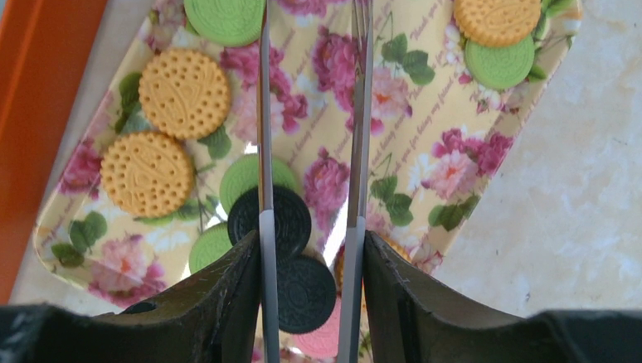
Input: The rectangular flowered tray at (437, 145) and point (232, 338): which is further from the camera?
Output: rectangular flowered tray at (437, 145)
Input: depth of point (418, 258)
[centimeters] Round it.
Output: 23
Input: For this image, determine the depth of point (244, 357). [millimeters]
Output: 102
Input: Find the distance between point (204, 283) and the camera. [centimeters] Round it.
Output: 9
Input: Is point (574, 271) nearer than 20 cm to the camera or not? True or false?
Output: false
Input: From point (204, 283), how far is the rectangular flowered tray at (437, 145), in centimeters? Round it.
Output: 18
